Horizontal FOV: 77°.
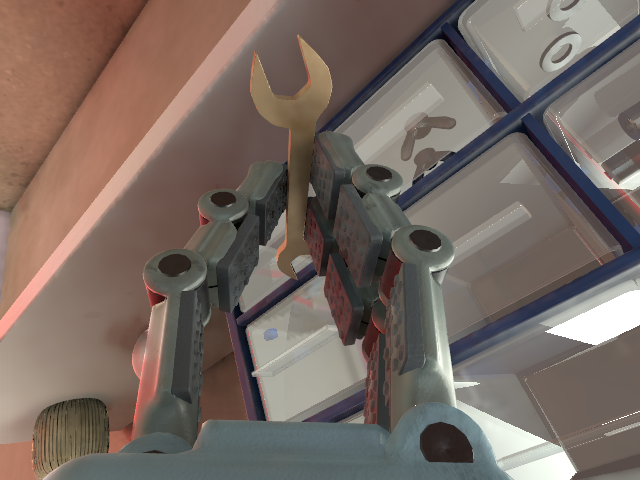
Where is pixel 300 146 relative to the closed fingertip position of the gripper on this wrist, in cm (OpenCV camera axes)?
(0.2, -1.5, -1.1)

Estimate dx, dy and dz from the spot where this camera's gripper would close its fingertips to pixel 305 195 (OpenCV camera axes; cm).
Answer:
(0.3, -0.1, 0.2)

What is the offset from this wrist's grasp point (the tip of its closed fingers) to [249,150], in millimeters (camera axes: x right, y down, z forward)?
(-34, -38, 97)

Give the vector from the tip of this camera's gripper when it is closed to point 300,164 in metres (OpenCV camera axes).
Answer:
(0.002, -0.010, -0.006)

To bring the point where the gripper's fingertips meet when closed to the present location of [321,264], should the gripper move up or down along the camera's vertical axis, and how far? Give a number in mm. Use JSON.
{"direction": "down", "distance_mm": 24}

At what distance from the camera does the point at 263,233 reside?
5.18 inches

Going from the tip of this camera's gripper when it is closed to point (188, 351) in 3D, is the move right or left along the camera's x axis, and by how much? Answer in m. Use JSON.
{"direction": "left", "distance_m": 0.019}

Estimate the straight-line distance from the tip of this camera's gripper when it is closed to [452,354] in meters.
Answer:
0.090

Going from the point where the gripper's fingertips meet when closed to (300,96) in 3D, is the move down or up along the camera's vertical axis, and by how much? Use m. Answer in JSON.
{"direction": "up", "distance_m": 0.028}

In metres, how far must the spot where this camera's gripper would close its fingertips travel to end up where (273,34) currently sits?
0.093

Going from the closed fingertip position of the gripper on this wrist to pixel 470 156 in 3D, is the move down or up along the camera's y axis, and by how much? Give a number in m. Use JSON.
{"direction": "up", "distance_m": 0.022}

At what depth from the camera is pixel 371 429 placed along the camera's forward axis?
62mm

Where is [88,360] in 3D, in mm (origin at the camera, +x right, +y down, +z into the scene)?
(-229, 119, 399)

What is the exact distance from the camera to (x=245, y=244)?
4.35 inches

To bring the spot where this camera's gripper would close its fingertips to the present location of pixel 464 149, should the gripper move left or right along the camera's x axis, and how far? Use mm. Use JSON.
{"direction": "right", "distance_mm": 73}

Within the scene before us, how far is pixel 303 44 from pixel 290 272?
0.090m

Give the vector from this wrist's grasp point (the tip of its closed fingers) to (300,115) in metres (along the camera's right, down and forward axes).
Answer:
(0.002, -0.023, -0.018)

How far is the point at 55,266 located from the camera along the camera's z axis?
280 mm
